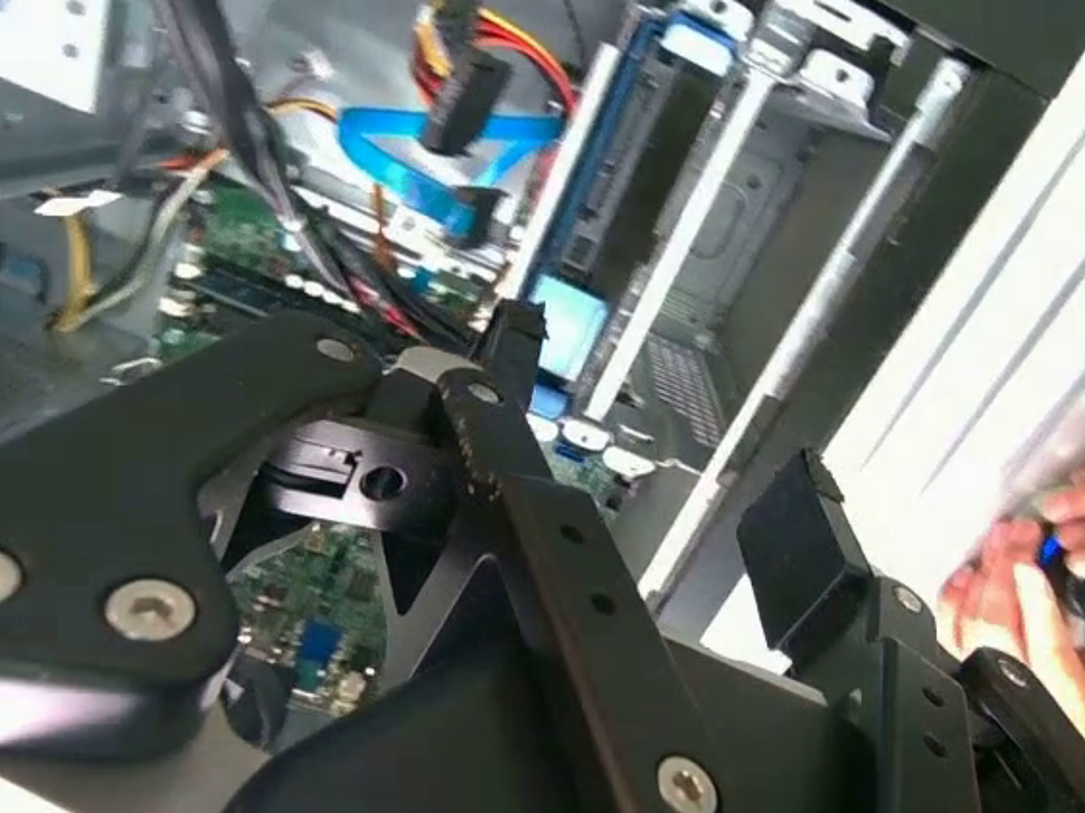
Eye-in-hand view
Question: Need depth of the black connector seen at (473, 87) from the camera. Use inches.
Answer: about 6.7 in

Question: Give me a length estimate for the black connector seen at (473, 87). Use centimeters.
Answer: about 2.5 cm

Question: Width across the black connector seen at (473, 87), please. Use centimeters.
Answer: about 1.2 cm

